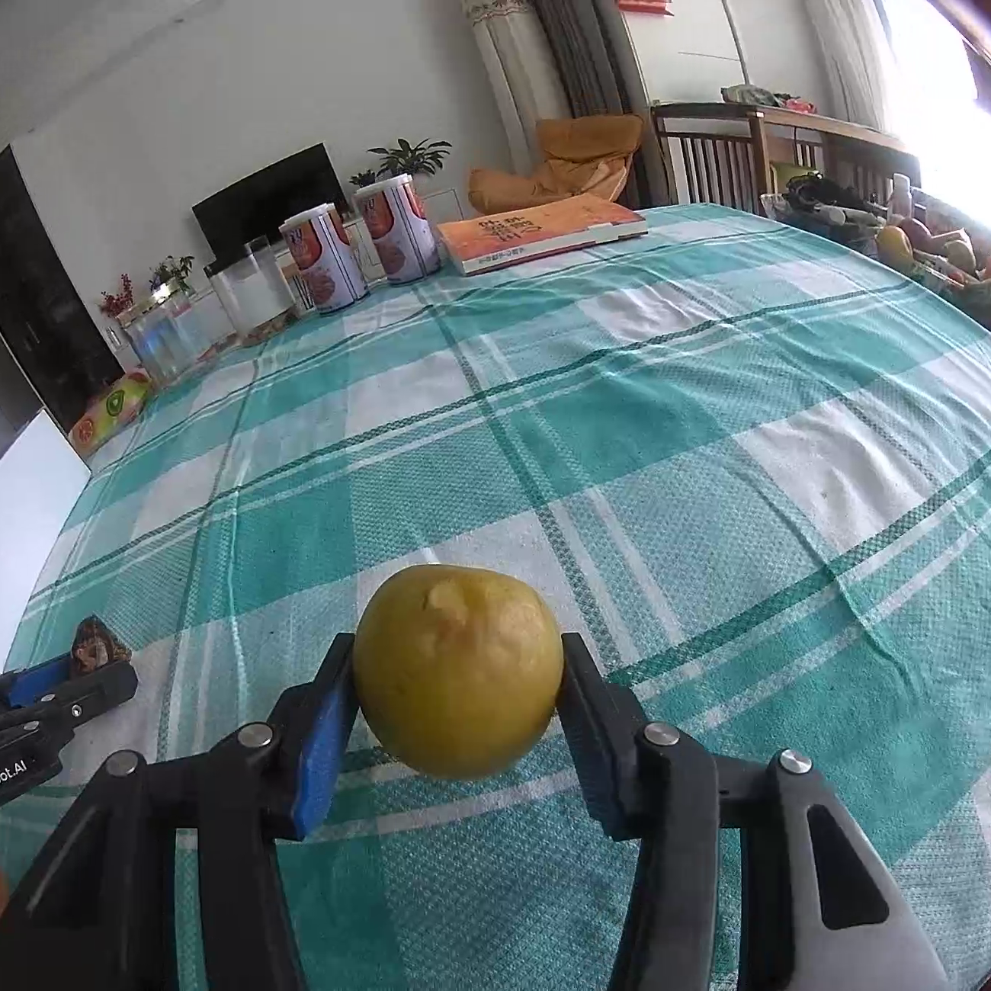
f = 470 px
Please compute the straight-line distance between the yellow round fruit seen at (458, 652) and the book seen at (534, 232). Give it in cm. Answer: 46 cm
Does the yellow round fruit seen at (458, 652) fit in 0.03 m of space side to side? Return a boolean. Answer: False
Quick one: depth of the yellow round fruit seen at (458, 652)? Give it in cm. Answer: 9 cm
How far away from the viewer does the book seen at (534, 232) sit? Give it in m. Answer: 0.40 m
